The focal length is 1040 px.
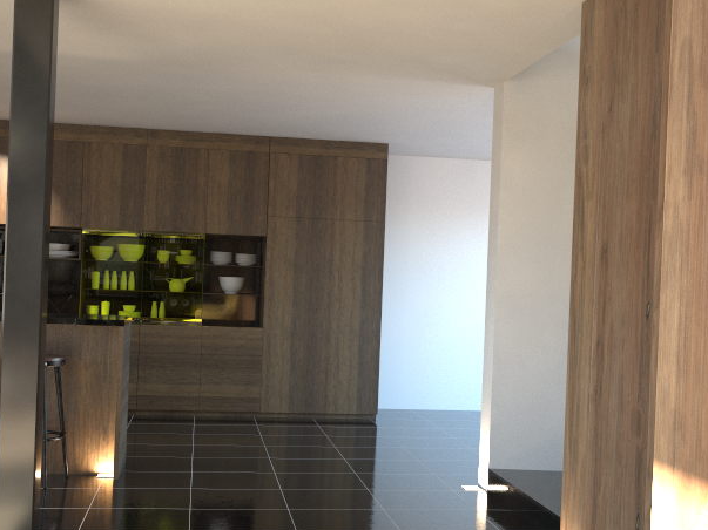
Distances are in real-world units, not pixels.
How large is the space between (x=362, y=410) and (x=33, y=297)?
555 centimetres

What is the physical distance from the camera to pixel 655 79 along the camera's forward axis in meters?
4.02

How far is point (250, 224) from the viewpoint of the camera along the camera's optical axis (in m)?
9.93

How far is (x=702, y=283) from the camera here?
1866 millimetres

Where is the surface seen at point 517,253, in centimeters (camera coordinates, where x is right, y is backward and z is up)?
(107, -681, 7)

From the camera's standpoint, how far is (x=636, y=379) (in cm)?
406

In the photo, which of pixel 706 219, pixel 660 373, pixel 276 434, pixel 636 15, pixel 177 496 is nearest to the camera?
pixel 706 219

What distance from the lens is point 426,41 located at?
19.0 ft

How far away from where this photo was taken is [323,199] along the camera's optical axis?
10031mm

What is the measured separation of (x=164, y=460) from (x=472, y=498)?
2.32 m

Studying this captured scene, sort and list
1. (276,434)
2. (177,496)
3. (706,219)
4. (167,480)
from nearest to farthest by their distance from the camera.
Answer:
1. (706,219)
2. (177,496)
3. (167,480)
4. (276,434)

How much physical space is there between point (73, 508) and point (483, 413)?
8.89 feet

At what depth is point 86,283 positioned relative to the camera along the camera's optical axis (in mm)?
10103

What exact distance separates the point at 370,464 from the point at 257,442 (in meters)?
1.23

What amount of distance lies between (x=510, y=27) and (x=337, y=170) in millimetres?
4779

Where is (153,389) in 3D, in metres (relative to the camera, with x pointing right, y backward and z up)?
(-1.88, -9.79, -1.18)

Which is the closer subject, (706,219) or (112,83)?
(706,219)

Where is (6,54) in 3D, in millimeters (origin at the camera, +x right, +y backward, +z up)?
(-2194, -6643, 1330)

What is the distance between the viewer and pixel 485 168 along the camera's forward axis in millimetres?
11175

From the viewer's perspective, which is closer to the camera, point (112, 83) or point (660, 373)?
point (660, 373)

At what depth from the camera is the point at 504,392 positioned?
6.80 meters

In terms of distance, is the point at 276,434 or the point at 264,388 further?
the point at 264,388

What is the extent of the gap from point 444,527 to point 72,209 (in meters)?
5.39
